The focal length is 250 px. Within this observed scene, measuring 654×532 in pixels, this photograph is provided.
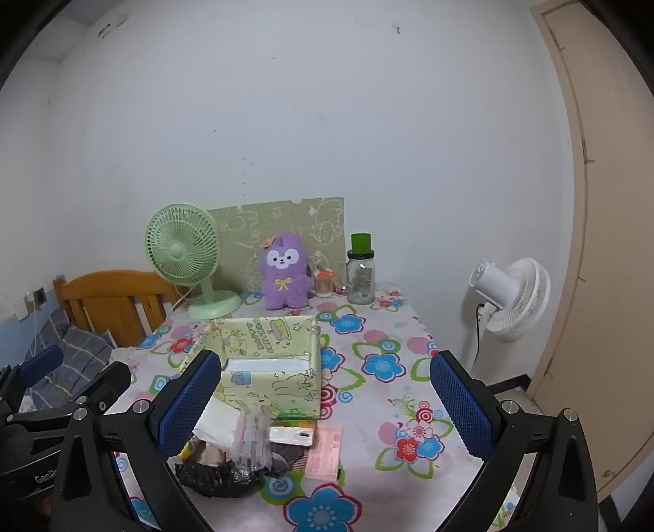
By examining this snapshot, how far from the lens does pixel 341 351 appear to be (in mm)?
491

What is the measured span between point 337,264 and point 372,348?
1.186 ft

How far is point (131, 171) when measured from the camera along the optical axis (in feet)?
2.130

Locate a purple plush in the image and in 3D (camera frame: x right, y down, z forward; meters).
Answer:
[285, 270], at (-0.107, -0.026, 0.677)

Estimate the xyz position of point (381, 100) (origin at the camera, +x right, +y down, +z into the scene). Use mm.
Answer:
(171, -548, 612)

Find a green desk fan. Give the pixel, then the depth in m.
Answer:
(183, 250), 0.532 m

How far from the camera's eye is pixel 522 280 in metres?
0.607

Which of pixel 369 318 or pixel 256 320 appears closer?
pixel 256 320

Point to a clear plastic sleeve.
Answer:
[251, 440]

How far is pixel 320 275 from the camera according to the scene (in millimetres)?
703

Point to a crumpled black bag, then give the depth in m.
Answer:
(215, 479), 0.198 m

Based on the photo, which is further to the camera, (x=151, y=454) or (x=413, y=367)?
(x=413, y=367)

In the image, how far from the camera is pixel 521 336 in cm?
57.6

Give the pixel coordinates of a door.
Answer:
(605, 205)

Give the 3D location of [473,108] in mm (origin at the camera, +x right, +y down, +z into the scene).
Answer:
(512, -590, 602)

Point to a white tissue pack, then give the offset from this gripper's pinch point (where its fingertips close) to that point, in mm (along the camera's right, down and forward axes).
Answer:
[216,422], offset (-146, 151, 144)

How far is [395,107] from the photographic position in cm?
61.9

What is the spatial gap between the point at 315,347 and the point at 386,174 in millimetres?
574

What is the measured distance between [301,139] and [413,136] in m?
0.345

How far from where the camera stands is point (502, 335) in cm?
62.4

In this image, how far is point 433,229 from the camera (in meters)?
0.756

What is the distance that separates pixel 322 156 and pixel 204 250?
1.387 feet

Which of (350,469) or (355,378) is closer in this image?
(350,469)
